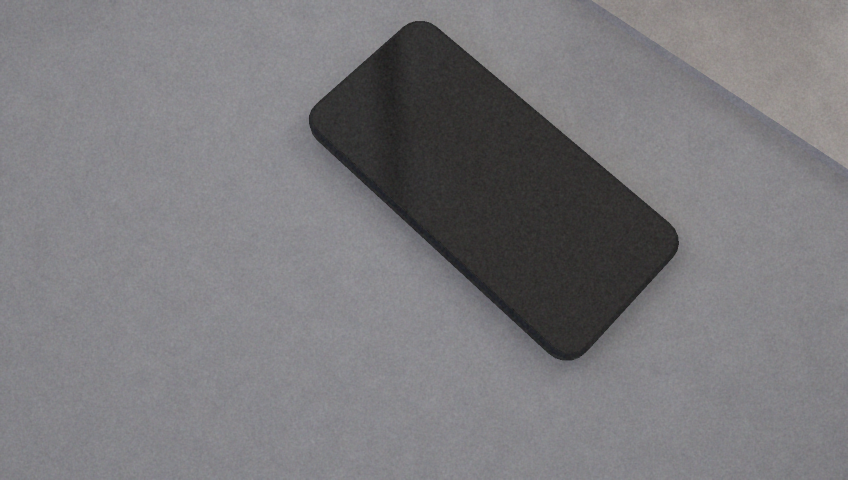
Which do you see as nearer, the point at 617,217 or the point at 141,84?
the point at 617,217

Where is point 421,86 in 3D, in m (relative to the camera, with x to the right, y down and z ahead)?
(-0.001, -0.067, 0.362)

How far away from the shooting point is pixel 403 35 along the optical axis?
37.0cm

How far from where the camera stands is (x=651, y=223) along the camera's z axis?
343 mm

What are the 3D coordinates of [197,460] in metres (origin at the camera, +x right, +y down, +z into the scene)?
(-0.087, 0.085, 0.320)

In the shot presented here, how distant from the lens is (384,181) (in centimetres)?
34.8

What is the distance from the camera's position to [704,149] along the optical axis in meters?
0.36

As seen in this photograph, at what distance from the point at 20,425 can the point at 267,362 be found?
0.321ft

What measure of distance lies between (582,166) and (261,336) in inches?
5.93

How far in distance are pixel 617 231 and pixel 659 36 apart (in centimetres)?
9.7

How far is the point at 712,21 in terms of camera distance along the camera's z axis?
1.234 feet

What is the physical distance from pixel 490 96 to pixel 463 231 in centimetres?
6.3

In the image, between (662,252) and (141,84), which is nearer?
(662,252)

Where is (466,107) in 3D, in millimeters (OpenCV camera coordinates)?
(18, -57, 359)

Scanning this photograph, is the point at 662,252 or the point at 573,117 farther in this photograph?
the point at 573,117

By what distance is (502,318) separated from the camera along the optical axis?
13.34 inches

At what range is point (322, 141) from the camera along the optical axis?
1.167ft

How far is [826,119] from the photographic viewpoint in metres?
0.36

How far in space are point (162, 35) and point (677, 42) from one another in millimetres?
233

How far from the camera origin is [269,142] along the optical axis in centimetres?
36.2

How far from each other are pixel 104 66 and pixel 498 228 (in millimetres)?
191
